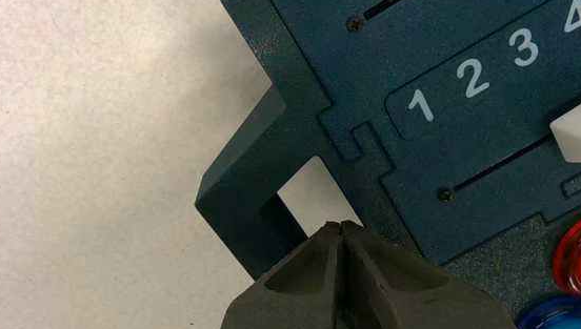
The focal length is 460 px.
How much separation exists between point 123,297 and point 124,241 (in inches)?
1.39

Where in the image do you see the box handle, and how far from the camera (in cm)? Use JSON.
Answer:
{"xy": [257, 189], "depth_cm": 13.3}

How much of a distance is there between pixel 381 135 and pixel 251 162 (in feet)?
0.123

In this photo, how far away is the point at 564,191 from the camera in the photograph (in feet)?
0.447

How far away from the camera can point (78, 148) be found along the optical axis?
0.711ft

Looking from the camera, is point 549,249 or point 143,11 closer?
point 549,249

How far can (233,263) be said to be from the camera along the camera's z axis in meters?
0.244

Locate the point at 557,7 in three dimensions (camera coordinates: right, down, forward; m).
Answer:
(0.070, -0.041, 0.115)

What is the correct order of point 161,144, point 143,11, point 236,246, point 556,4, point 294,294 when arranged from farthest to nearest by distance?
point 161,144 → point 143,11 → point 236,246 → point 556,4 → point 294,294

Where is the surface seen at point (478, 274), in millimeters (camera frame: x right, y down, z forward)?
(62, 36, 148)

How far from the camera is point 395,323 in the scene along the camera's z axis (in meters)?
0.080

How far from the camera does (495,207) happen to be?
0.138m

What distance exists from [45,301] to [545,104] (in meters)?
0.251

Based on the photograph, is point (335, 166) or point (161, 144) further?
point (161, 144)

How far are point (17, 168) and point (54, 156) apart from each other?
19mm

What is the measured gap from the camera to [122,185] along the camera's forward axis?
22.5 centimetres

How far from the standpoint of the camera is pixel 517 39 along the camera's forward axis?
4.64 inches

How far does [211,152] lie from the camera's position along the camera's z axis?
0.221 meters
